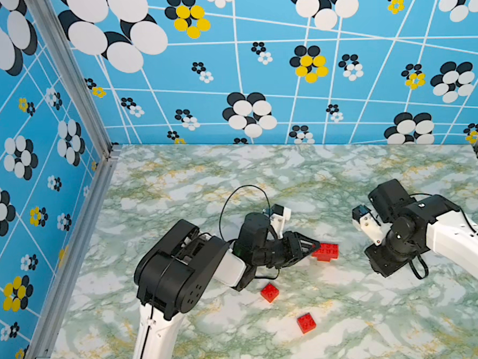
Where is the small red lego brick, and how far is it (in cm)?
(307, 324), 86.3 cm
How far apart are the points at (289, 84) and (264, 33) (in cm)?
17.0
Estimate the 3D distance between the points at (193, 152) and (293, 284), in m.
0.525
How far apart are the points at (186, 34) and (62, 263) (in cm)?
67.4
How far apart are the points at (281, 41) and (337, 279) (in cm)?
60.7
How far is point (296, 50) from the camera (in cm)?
102.1
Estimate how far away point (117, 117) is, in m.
1.182
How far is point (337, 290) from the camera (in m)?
0.935
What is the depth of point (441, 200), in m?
0.639
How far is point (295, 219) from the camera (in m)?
1.065
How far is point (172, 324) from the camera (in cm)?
59.3
